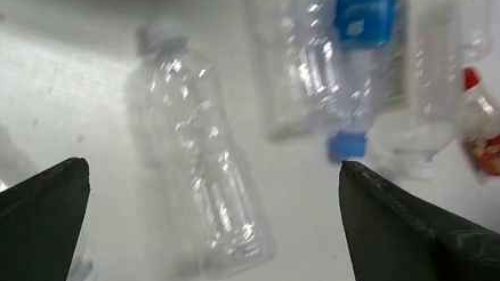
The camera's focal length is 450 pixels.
In order to be centred horizontally, the small red-capped bottle @ (x=493, y=144) would have to be shifted to the left.
In the image, the squarish bottle @ (x=199, y=155) is, relative to the small red-capped bottle @ (x=493, y=144), on the left.
compared to the small red-capped bottle @ (x=493, y=144), the blue cap @ (x=346, y=146) is more to the left in this shot.
